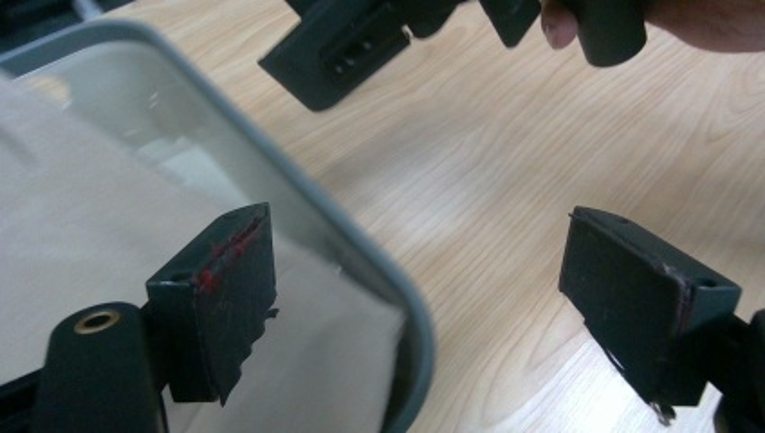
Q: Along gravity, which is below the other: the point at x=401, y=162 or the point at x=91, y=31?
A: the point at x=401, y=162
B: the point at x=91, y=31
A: A: the point at x=401, y=162
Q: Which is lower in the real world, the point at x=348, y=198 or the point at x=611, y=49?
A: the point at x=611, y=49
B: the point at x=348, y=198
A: B: the point at x=348, y=198
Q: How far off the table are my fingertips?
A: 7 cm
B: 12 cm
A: B: 12 cm
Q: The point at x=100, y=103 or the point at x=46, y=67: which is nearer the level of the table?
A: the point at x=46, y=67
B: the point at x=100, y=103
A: B: the point at x=100, y=103
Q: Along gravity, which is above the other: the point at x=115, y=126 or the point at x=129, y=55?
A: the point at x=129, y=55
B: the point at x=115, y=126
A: A: the point at x=129, y=55
